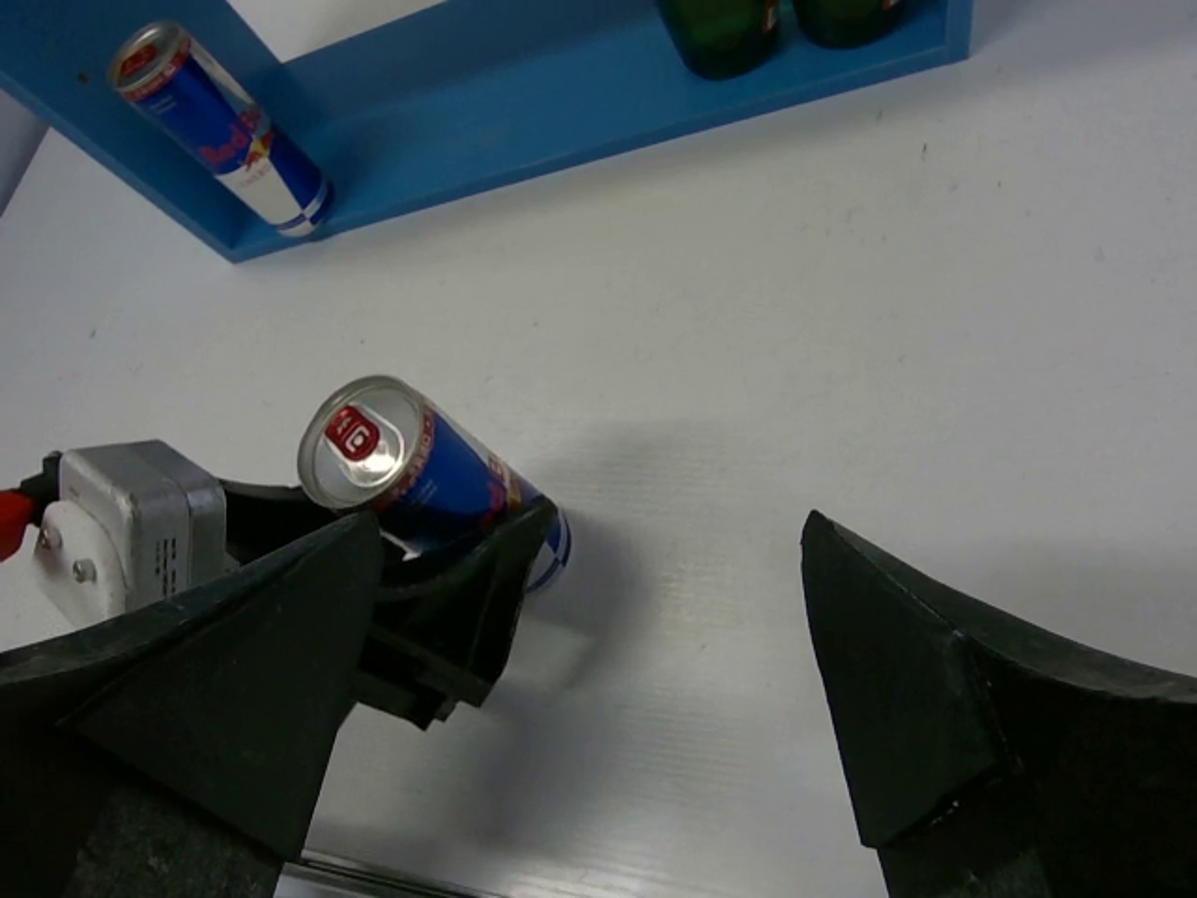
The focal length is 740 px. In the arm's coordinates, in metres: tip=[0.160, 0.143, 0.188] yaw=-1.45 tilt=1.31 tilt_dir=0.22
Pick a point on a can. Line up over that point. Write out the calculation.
Can: pixel (163, 73)
Spot straight below the gripper: (759, 657)
Gap right in the picture ~ -0.278 m
Gap up in the picture ~ 0.303 m
Picture right, in the arm's axes = (cos(yaw), sin(yaw)) = (cos(-1.45), sin(-1.45)) = (0.121, -0.993)
Picture up, in the arm's axes = (-sin(yaw), cos(yaw)) = (0.993, 0.121)
Move = gap right * picture right + gap up * picture up = -0.278 * (0.121, -0.993) + 0.303 * (0.993, 0.121) = (0.267, 0.313) m
New position = tip + move = (0.160, 0.143) + (0.267, 0.313) = (0.427, 0.456) m
Distance to move = sqrt(0.267**2 + 0.313**2) = 0.411 m
Lined up already (within 0.02 m)? 0.411 >= 0.02, so no
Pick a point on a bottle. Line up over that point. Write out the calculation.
Bottle: pixel (724, 38)
Spot straight below the gripper: (759, 657)
Gap right in the picture ~ 0.013 m (measured in the arm's xy plane; from this camera angle, the point appears left of the landing spot)
Gap up in the picture ~ 0.329 m
Picture right, in the arm's axes = (cos(yaw), sin(yaw)) = (cos(-1.45), sin(-1.45)) = (0.121, -0.993)
Picture up, in the arm's axes = (-sin(yaw), cos(yaw)) = (0.993, 0.121)
Move = gap right * picture right + gap up * picture up = 0.013 * (0.121, -0.993) + 0.329 * (0.993, 0.121) = (0.328, 0.027) m
New position = tip + move = (0.160, 0.143) + (0.328, 0.027) = (0.488, 0.170) m
Distance to move = sqrt(0.328**2 + 0.027**2) = 0.329 m
Lined up already (within 0.02 m)? 0.329 >= 0.02, so no
